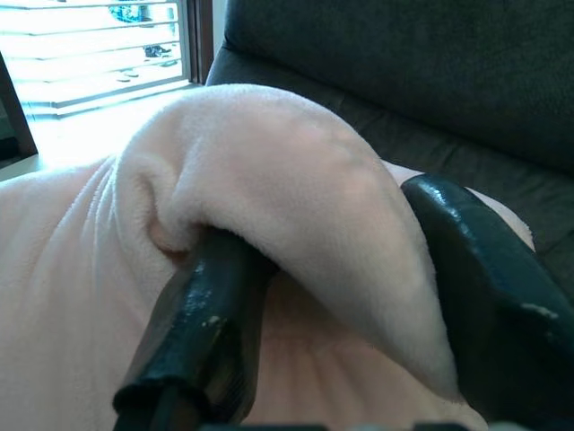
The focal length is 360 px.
Could you figure out which of the point at <402, 267> and the point at <42, 379> is farther away? Return JSON. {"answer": "point at <42, 379>"}
For this image, determine the depth of the point at <499, 118>. Use millimeters. Return JSON. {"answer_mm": 375}
What depth does the camera see the point at <520, 126> at in millimeters? Return JSON. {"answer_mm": 367}
So how far away from us is the point at <439, 238> in this picture in millimeters? Return JSON. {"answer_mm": 67}
please estimate depth for the point at <279, 262>
Use millimeters. Return JSON. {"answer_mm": 65}
In this picture, how far from the camera is the point at <198, 97> in millimeters? Return JSON. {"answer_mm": 79}
